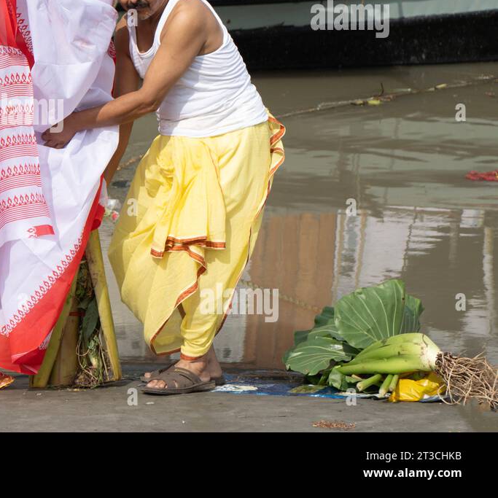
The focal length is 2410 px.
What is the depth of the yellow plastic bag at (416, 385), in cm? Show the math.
Edge pixels: (388, 397), (444, 392)
Actual span: about 17.2 cm
Span in pixels = sqrt((444 - 388)^2 + (397 - 392)^2) = 56 px
Depth = focal length * actual span / span in pixels = 2410 * 17.2 / 56 = 740.2 cm
